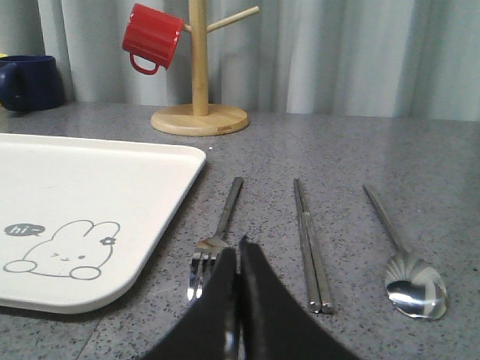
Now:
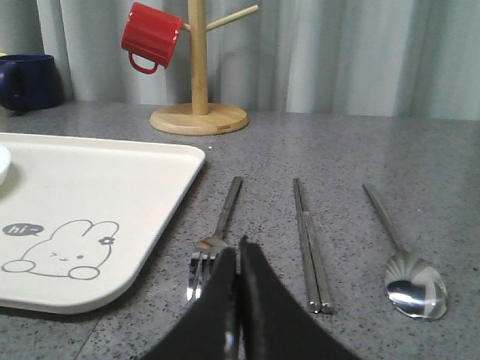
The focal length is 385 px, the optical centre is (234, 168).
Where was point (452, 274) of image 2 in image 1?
[452, 274]
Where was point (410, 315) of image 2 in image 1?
[410, 315]
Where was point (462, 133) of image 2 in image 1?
[462, 134]
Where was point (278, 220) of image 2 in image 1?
[278, 221]
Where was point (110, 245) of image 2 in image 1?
[111, 245]
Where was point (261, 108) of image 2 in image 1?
[262, 109]
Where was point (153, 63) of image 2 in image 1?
[153, 64]
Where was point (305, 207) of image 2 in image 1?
[306, 208]
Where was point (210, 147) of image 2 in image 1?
[210, 148]
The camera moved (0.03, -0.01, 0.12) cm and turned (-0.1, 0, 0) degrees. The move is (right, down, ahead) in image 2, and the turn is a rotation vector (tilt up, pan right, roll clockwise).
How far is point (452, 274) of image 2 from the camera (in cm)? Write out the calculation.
Match in image 1: (452, 274)
Lens distortion: small
Corrected for the turn = (452, 274) rotated by (0.1, 0, 0) degrees = (452, 273)
Shift in y = 273 - 274 = -1 px, too small to triangulate
Depth by eye: about 26.9 cm
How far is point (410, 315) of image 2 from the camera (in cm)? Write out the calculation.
Match in image 1: (410, 315)
Lens distortion: small
Corrected for the turn = (410, 315) rotated by (0.1, 0, 0) degrees = (410, 314)
Shift in y = 314 - 315 = -1 px, too small to triangulate
Depth by eye: about 23.1 cm
